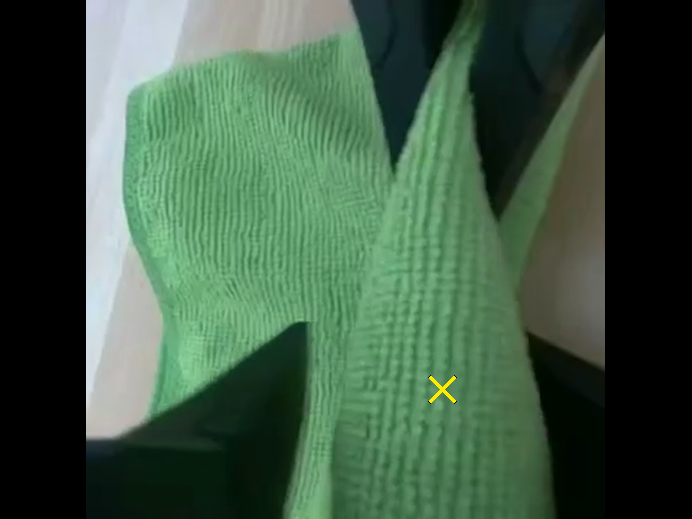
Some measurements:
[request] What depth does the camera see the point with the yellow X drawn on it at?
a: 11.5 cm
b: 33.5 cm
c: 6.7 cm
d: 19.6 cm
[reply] c
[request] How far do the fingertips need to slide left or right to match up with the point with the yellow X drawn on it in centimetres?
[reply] right by 0.2 cm
